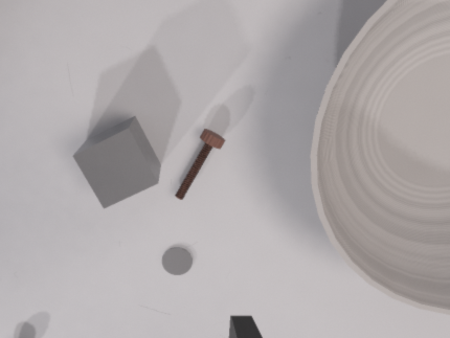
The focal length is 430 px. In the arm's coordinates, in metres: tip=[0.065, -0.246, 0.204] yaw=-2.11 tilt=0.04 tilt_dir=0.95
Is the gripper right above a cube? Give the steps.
Cube: at (118, 162)
Going straight down, the gripper lands at: (138, 188)
Error right in the image ≈ -0.007 m
Error up in the image ≈ 0.027 m
Image right, in the arm's axes = (cos(yaw), sin(yaw)) = (cos(-2.11), sin(-2.11)) = (-0.513, -0.858)
Image up, in the arm's axes = (-sin(yaw), cos(yaw)) = (0.858, -0.513)
Move = error right × image right + error up × image up = -0.007 × (-0.513, -0.858) + 0.027 × (0.858, -0.513) = (0.027, -0.008) m
Goal = tip + move = (0.065, -0.246) + (0.027, -0.008) = (0.092, -0.254) m
Length of the move = √(0.027² + (-0.008)²) = 0.028 m
Lined up (within 0.02 m)? 0.028 ≥ 0.02, so no
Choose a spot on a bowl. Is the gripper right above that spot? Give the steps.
Bowl: at (421, 140)
Going straight down, the gripper lands at: (138, 188)
Error right in the image ≈ 0.169 m
Error up in the image ≈ 0.036 m
Image right, in the arm's axes = (cos(yaw), sin(yaw)) = (cos(-2.11), sin(-2.11)) = (-0.513, -0.858)
Image up, in the arm's axes = (-sin(yaw), cos(yaw)) = (0.858, -0.513)
Move = error right × image right + error up × image up = 0.169 × (-0.513, -0.858) + 0.036 × (0.858, -0.513) = (-0.056, -0.163) m
Goal = tip + move = (0.065, -0.246) + (-0.056, -0.163) = (0.009, -0.409) m
Length of the move = √((-0.056)² + (-0.163)²) = 0.172 m
Lined up (within 0.02 m)? 0.172 ≥ 0.02, so no
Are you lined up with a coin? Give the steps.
Coin: at (177, 261)
Going straight down, the gripper lands at: (138, 188)
Error right in the image ≈ 0.026 m
Error up in the image ≈ -0.050 m
Image right, in the arm's axes = (cos(yaw), sin(yaw)) = (cos(-2.11), sin(-2.11)) = (-0.513, -0.858)
Image up, in the arm's axes = (-sin(yaw), cos(yaw)) = (0.858, -0.513)
Move = error right × image right + error up × image up = 0.026 × (-0.513, -0.858) + (-0.050) × (0.858, -0.513) = (-0.056, 0.003) m
Goal = tip + move = (0.065, -0.246) + (-0.056, 0.003) = (0.009, -0.243) m
Length of the move = √((-0.056)² + 0.003²) = 0.056 m
Lined up (within 0.02 m)? 0.056 ≥ 0.02, so no
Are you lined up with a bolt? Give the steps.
Bolt: at (197, 164)
Going straight down, the gripper lands at: (138, 188)
Error right in the image ≈ 0.037 m
Error up in the image ≈ 0.020 m
Image right, in the arm's axes = (cos(yaw), sin(yaw)) = (cos(-2.11), sin(-2.11)) = (-0.513, -0.858)
Image up, in the arm's axes = (-sin(yaw), cos(yaw)) = (0.858, -0.513)
Move = error right × image right + error up × image up = 0.037 × (-0.513, -0.858) + 0.020 × (0.858, -0.513) = (-0.002, -0.042) m
Goal = tip + move = (0.065, -0.246) + (-0.002, -0.042) = (0.063, -0.288) m
Length of the move = √((-0.002)² + (-0.042)²) = 0.042 m
Lined up (within 0.02 m)? 0.042 ≥ 0.02, so no
